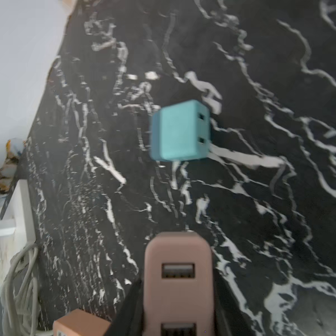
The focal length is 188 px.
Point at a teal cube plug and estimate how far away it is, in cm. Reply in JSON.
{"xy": [181, 131], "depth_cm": 14.9}
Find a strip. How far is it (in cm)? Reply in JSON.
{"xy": [80, 322], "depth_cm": 24.2}
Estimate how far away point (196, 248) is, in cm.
7.4
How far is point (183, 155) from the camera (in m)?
0.15
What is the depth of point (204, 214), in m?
0.16
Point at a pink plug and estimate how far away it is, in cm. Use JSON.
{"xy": [178, 282], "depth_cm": 7.2}
